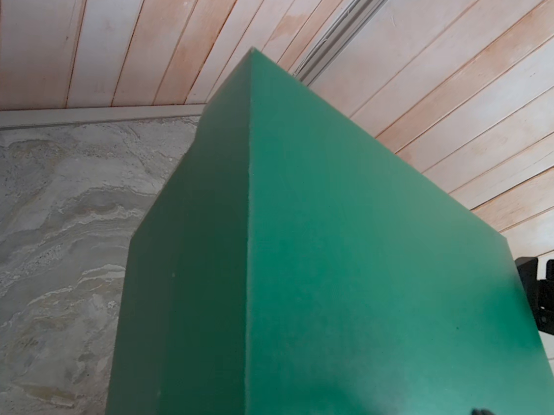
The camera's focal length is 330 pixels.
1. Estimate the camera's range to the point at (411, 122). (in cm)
Roughly 70.0 centimeters.
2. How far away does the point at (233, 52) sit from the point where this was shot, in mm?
Roughly 612 millimeters.
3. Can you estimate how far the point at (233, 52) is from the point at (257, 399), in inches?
Roughly 24.4 inches.
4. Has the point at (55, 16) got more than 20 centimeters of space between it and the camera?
Yes.
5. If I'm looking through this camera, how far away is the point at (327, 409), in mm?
Roughly 73 millimeters.
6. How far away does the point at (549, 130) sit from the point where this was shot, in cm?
Roughly 55.9 centimeters.
